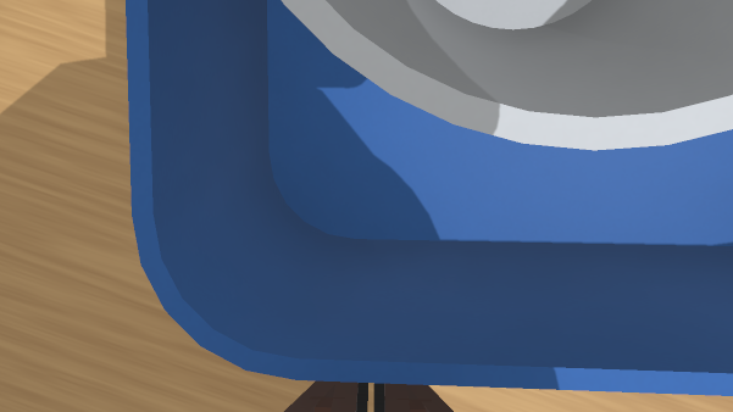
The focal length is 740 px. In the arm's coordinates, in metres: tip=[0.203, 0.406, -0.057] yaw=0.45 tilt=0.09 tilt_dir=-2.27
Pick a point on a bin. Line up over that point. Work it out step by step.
Bin: at (403, 200)
Where the gripper would land: (389, 299)
Offset right in the image ≈ 0.002 m
Offset up in the image ≈ 0.022 m
Image right, in the arm's axes = (cos(yaw), sin(yaw)) = (cos(0.45), sin(0.45)) = (0.900, 0.435)
Image up, in the arm's axes = (-sin(yaw), cos(yaw)) = (-0.435, 0.900)
Move = offset right * image right + offset up * image up = 0.002 * (0.900, 0.435) + 0.022 * (-0.435, 0.900) = (-0.008, 0.021) m
Goal = tip + move = (0.203, 0.406) + (-0.008, 0.021) = (0.195, 0.427) m
Length of the move = sqrt((-0.008)^2 + 0.021^2) = 0.022 m
Lined up before moving (within 0.02 m)? 0.022 >= 0.02, so no
